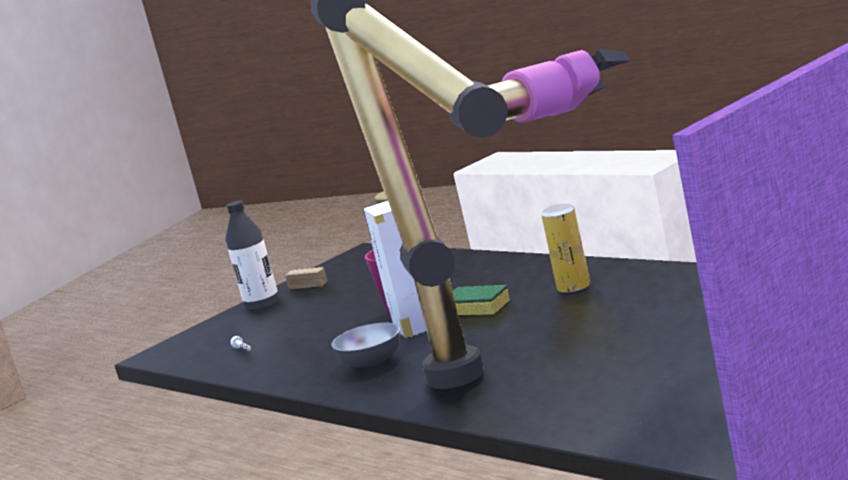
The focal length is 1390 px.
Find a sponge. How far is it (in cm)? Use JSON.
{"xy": [480, 299], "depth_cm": 214.8}
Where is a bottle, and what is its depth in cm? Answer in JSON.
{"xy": [249, 259], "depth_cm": 244.6}
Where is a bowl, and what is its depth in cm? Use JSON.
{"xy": [367, 344], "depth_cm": 210.9}
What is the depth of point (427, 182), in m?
6.601
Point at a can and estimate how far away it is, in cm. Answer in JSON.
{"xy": [565, 248], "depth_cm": 213.1}
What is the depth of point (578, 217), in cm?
356.7
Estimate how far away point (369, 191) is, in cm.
677.8
